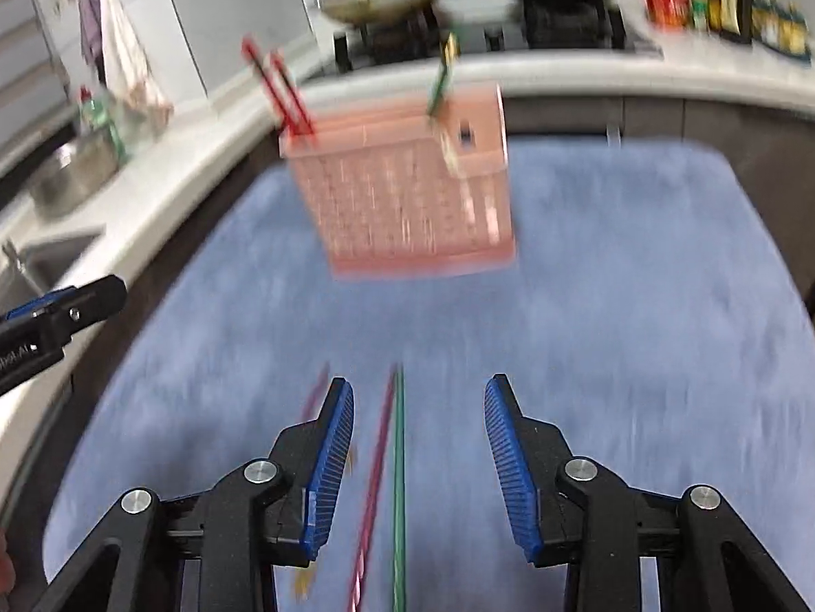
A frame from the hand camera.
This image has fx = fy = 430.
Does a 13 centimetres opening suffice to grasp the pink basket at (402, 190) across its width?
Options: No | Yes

No

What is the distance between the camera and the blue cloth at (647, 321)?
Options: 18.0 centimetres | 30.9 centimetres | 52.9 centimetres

30.9 centimetres

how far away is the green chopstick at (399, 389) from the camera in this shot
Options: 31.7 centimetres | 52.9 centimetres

31.7 centimetres

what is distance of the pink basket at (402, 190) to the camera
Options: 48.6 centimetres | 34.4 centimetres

34.4 centimetres

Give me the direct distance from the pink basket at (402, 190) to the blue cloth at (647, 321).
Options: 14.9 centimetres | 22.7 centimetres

22.7 centimetres

